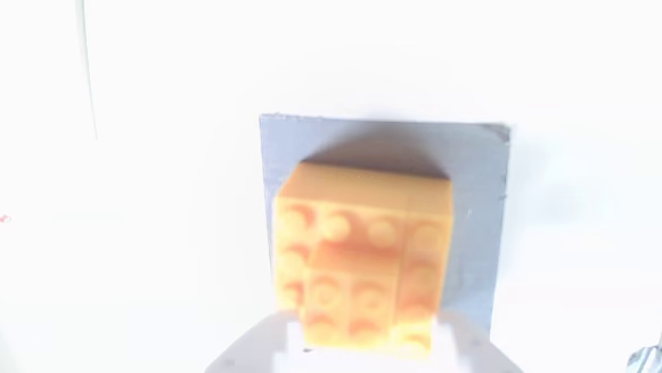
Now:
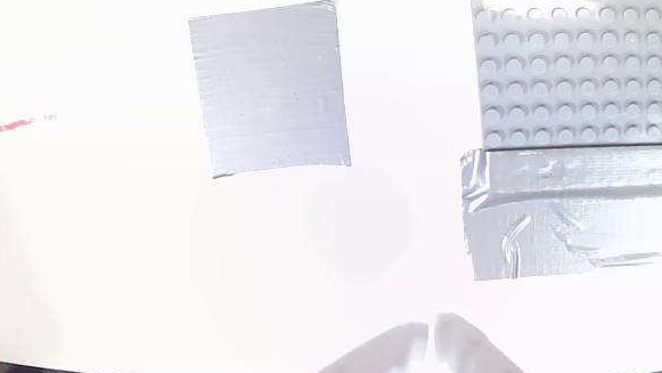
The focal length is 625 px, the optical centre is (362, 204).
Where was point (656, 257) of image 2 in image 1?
out of view
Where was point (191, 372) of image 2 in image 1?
out of view
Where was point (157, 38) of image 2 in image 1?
[209, 141]
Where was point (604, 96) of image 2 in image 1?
out of view
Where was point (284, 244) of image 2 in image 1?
out of view
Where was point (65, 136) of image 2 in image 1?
[57, 253]
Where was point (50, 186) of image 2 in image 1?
[37, 309]
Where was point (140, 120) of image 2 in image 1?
[174, 257]
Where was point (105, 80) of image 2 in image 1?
[118, 189]
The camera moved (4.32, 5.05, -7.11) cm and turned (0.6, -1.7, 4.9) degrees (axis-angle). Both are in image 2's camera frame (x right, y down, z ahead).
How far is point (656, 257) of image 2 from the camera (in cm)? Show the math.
Match in image 1: out of view, so can't triangulate
Estimated depth ≈ 21.3 cm
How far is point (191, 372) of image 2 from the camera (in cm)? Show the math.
Match in image 1: out of view, so can't triangulate
Estimated depth ≈ 26.7 cm
